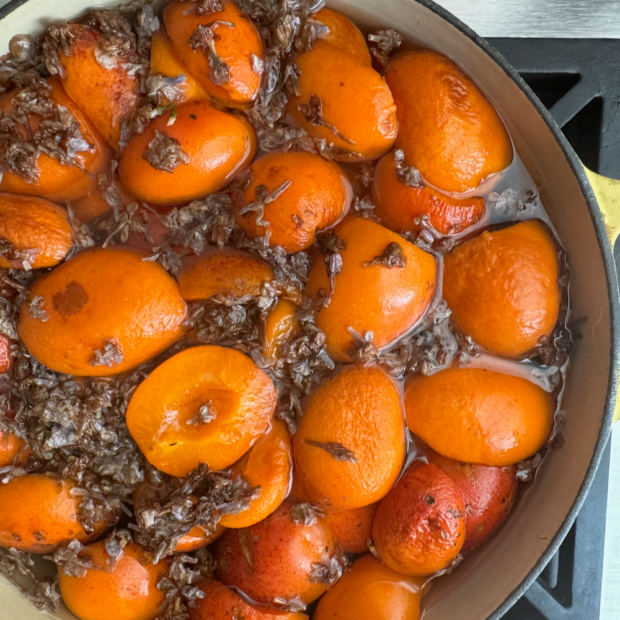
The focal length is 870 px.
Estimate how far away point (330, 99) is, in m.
0.272
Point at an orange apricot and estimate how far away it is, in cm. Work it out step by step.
Position in the image: (101, 313)
Endpoints: (17, 330), (180, 297)
Size in pixels = √((180 - 17)² + (330 - 297)²) = 166 px
True size ≈ 5.1 cm
Distance = focal length · true size / size in pixels = 870 · 5.1 / 166 = 26.7 cm
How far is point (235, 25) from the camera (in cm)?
27.0
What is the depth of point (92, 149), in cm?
27.9
